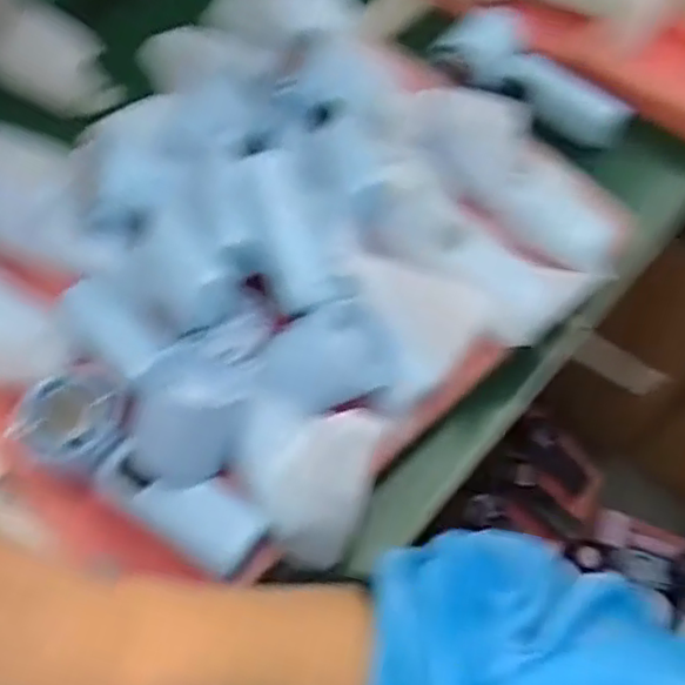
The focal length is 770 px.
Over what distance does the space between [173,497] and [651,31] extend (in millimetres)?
529

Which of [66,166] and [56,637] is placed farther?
[66,166]

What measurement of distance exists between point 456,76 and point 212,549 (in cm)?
43.0

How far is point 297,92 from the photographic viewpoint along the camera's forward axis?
0.521m

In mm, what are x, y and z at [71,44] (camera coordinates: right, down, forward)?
(-213, -234, 604)

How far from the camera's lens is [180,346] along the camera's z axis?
17.86 inches

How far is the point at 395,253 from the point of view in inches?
18.88

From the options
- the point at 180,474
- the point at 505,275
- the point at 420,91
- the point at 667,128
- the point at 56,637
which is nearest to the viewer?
the point at 56,637

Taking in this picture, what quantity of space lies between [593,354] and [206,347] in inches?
30.38

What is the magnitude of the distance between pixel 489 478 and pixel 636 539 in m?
0.270

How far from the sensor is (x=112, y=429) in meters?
0.428

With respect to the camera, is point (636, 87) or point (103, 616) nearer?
point (103, 616)

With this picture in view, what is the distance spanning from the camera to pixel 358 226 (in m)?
0.481

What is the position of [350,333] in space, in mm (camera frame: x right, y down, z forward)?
(5, -5, 437)

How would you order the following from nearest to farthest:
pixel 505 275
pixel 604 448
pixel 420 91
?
pixel 505 275
pixel 420 91
pixel 604 448

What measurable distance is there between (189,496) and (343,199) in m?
0.202

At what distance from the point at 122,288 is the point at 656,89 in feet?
1.508

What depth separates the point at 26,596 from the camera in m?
0.243

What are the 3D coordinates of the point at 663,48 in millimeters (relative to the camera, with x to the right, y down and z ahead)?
(262, -239, 628)

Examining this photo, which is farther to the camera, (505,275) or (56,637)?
(505,275)

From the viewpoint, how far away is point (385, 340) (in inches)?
17.64

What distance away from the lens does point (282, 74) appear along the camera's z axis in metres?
0.527

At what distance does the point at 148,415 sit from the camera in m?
0.414
